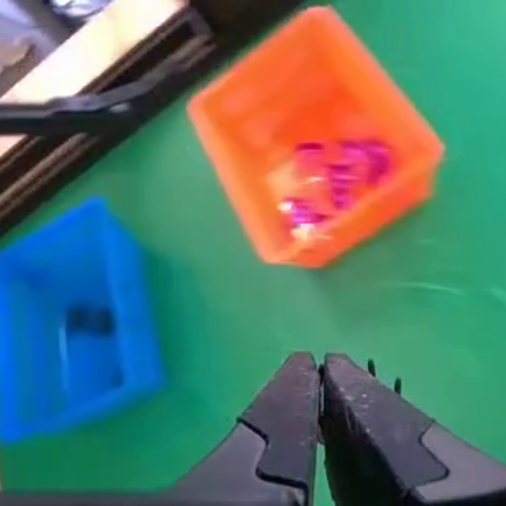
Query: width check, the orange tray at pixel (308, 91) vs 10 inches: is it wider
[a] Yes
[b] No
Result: [b]
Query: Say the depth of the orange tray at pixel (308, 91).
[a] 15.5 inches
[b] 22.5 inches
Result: [a]
